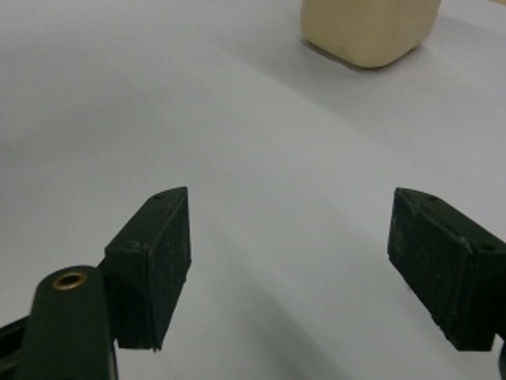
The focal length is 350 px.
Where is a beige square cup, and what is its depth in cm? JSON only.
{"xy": [366, 30], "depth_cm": 22.7}
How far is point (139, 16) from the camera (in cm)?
32.2
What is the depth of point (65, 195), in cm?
18.7
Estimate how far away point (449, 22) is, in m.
0.300
